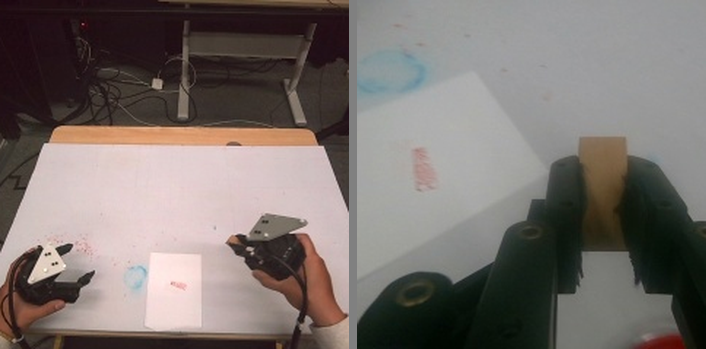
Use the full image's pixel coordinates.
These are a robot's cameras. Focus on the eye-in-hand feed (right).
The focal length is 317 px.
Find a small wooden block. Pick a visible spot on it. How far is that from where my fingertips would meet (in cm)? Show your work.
Where the fingertips would meet: at (600, 192), depth ≈ 11.2 cm
Small wooden block: at (603, 181), depth ≈ 10.2 cm
Ahead = object depth - fingertip depth = 10.2 - 11.2 = -1.0 cm
Right of the fingertips ≈ 0.0 cm
Down from the fingertips ≈ -0.4 cm
Distance = √(ahead² + right² + down²) = √((-1.0)² + 0.0² + (-0.4)²) = 1.1 cm
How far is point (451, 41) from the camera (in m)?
0.263
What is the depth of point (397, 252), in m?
0.181
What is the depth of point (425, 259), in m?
0.181
